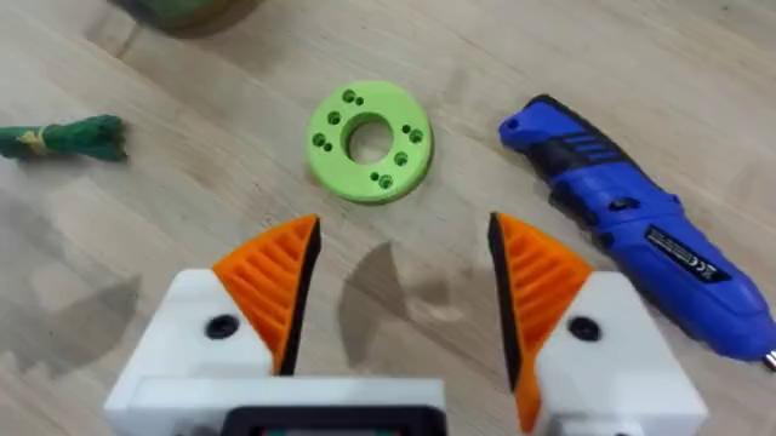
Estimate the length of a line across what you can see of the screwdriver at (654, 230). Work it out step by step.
Actual size: about 5.2 cm
Opposite edges: (618, 266), (682, 204)
Size in the image = sqrt((682 - 618)^2 + (266 - 204)^2) = 89 px
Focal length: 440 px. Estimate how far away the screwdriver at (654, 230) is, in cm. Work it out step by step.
Depth = focal length * actual size / size in the image = 440 * 5.2 / 89 = 25.7 cm
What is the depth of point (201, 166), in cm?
34.3
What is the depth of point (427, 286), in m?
0.312
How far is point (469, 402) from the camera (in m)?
0.297
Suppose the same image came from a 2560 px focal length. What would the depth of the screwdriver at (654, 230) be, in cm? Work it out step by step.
Depth = focal length * actual size / size in the image = 2560 * 5.2 / 89 = 149.6 cm
